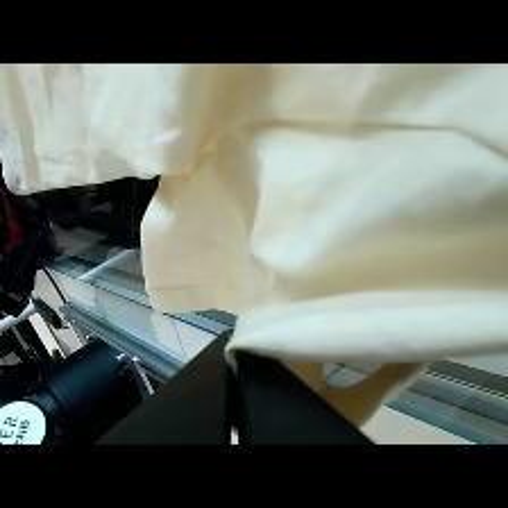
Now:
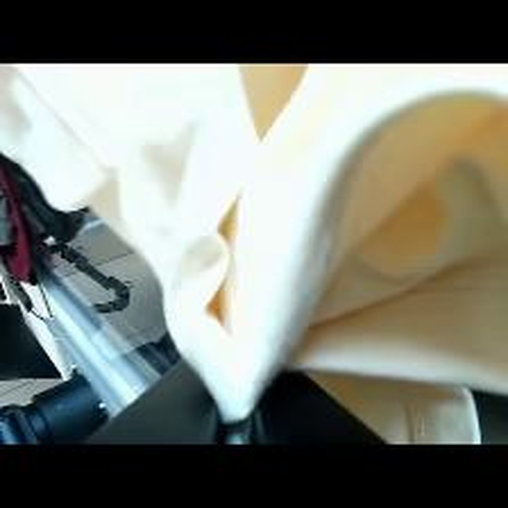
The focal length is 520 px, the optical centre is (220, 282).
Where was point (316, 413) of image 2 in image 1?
on the gripper
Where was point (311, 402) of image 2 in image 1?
on the gripper
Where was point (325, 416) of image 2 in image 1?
on the gripper
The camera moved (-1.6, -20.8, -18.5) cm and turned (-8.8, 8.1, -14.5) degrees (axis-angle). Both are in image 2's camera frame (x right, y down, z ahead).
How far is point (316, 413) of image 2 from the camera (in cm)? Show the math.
Match in image 1: it moves with the camera, so can't triangulate
Depth by eye ≈ 10.9 cm
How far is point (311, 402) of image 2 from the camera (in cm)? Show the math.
Match in image 1: it moves with the camera, so can't triangulate
Depth by eye ≈ 11.4 cm
